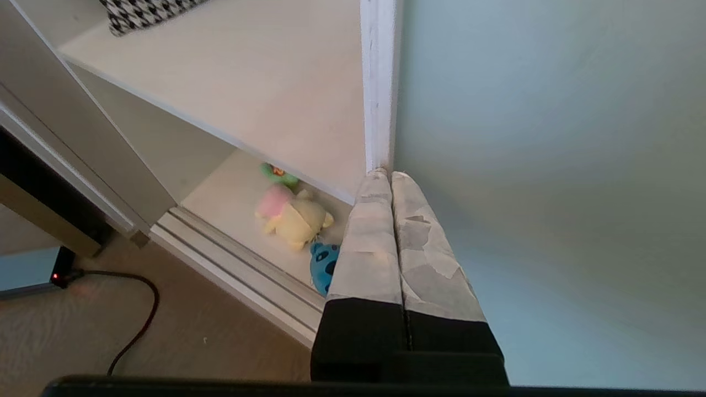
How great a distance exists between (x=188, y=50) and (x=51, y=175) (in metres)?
0.569

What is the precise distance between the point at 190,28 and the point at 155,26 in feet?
0.231

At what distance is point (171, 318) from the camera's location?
2.856 ft

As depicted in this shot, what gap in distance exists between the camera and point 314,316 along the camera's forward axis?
787mm

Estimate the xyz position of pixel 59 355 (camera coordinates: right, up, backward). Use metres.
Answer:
(-0.696, -0.367, -0.828)

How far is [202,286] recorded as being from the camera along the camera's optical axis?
915 mm

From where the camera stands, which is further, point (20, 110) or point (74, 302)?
point (74, 302)

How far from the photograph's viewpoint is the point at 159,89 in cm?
51.8

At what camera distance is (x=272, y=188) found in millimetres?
886

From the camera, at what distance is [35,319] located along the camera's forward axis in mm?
878

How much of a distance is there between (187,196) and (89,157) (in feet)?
0.877

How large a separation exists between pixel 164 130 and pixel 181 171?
5.07 inches

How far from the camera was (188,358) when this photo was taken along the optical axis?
81.6cm

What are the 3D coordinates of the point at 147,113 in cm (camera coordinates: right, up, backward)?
(-46.0, 19.2, -78.3)

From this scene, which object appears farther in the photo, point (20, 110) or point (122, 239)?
point (122, 239)

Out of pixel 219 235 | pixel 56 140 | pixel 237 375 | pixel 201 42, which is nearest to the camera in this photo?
pixel 201 42

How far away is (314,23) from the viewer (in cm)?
60.0

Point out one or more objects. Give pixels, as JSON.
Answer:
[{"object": "door", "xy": [551, 166]}]
